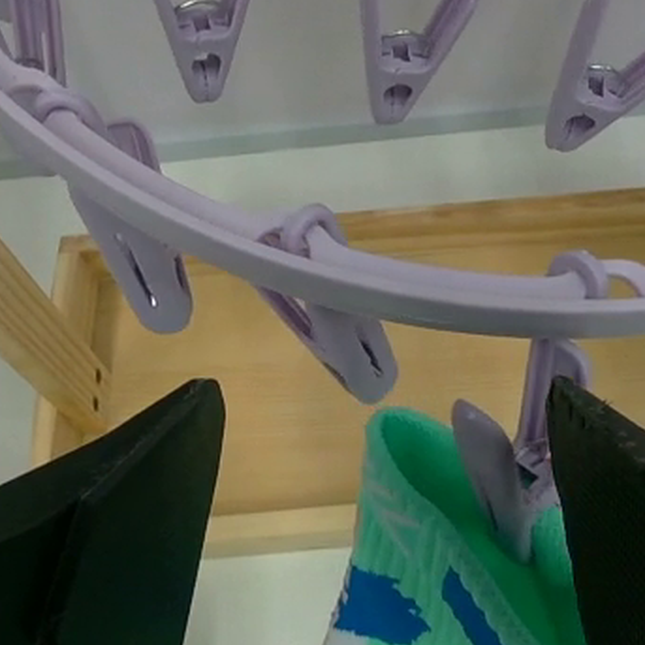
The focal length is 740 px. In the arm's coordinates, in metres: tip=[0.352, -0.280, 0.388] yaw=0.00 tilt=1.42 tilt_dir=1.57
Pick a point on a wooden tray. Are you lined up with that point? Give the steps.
Wooden tray: pixel (294, 433)
Going straight down, the gripper lands at: (379, 634)
Offset right in the picture ≈ -0.062 m
Offset up in the picture ≈ 0.132 m
Picture right, in the arm's axes = (cos(yaw), sin(yaw)) = (cos(0.00), sin(0.00)) = (1.000, 0.000)
Picture up, in the arm's axes = (-sin(yaw), cos(yaw)) = (0.000, 1.000)
Move = offset right × picture right + offset up × picture up = -0.062 × (1.000, 0.000) + 0.132 × (0.000, 1.000) = (-0.062, 0.132) m
New position = tip + move = (0.352, -0.280) + (-0.062, 0.132) = (0.290, -0.148) m
Distance to move = √((-0.062)² + 0.132²) = 0.146 m
Lined up (within 0.02 m)? 0.146 ≥ 0.02, so no
